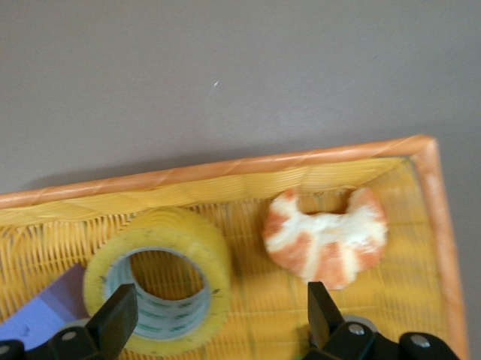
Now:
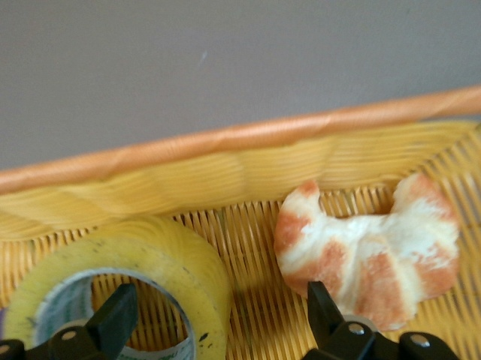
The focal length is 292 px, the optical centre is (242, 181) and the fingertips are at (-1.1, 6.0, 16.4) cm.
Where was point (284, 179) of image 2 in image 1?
[273, 187]
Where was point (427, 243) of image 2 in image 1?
[364, 236]
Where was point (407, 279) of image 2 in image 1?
[349, 258]
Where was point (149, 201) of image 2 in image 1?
[176, 199]
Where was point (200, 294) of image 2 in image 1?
[215, 265]
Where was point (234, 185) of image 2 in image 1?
[238, 190]
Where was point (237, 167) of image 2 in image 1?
[241, 181]
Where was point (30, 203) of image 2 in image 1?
[97, 201]
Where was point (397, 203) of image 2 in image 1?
[350, 206]
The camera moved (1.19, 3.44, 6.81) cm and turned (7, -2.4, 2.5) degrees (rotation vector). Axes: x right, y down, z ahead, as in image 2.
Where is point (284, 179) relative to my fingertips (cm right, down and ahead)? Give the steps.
In image 1: (273, 187)
Lens distortion: small
Corrected for the turn = (273, 187) rotated by (-7, 2.4, -2.5) degrees = (287, 221)
Disparity in y = 221 - 179 = 42 px
Pixels from centre = 221 - 181 = 40 px
Depth = (focal length × move down - pixels from centre × move ahead) / disparity = (292 × 3.44 - 40 × 6.81) / 42 = (1004.48 - 272.4) / 42 = 732.08 / 42 = 17.4 cm
Right of the camera = (x - centre x) × depth / focal length = (284 - 242) × 17.4 / 292 = 2.5 cm
Down from the camera = (y - centre y) × depth / focal length = (179 - 181) × 17.4 / 292 = -0.1 cm
Offset = (right, down, depth) - fingertips = (2.5, -0.1, 17.4) - (-1.1, 6.0, 16.4) = (3.6, -6.1, 1.0) cm
Between the fingers? no
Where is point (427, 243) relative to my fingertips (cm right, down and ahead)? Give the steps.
In image 1: (364, 236)
Lens distortion: small
Corrected for the turn = (364, 236) rotated by (-7, 2.4, -2.5) degrees = (386, 269)
Disparity in x = 386 - 427 = -41 px
Pixels from centre = 386 - 242 = 144 px
Depth = (focal length × move right - pixels from centre × move ahead) / disparity = (292 × 1.19 - 144 × 6.81) / (-41) = (347.48 - 980.64) / (-41) = -633.16 / (-41) = 15.4 cm
Right of the camera ≈ 9.9 cm
Down from the camera ≈ 3.4 cm
Offset = (right, down, depth) - fingertips = (9.9, 3.4, 15.4) - (-1.1, 6.0, 16.4) = (11.0, -2.6, -1.0) cm
Between the fingers? no
